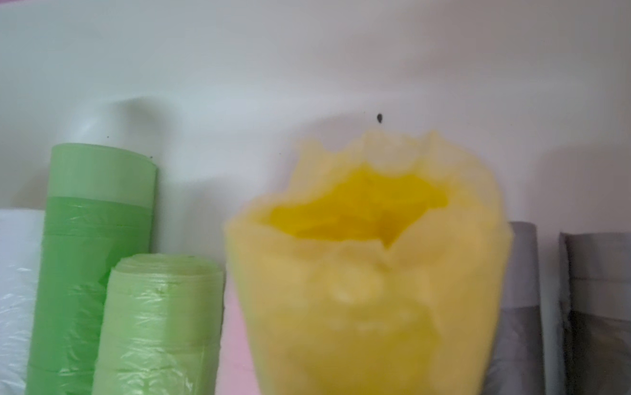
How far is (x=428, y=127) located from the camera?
15.6 cm

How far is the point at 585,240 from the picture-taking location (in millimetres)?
97

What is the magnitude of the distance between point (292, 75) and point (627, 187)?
0.159 m

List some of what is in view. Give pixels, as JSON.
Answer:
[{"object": "yellow roll", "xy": [371, 328]}]

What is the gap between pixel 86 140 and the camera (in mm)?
213

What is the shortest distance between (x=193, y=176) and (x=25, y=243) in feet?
0.285

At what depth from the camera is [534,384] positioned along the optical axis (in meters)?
0.096

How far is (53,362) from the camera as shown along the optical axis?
168 mm

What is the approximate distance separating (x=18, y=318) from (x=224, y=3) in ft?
0.587

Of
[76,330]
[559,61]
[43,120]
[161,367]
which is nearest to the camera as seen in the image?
[559,61]

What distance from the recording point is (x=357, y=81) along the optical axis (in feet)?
0.514

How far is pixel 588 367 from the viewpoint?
0.300 feet

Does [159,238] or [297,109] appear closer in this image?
[297,109]

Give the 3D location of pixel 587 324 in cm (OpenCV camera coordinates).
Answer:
(9.2, 4.0, 9.3)

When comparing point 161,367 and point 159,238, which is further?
point 159,238

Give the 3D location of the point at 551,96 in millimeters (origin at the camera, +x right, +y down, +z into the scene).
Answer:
(107, -43, 133)

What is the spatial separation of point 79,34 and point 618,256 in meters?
0.230

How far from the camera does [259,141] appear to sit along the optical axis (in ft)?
0.633
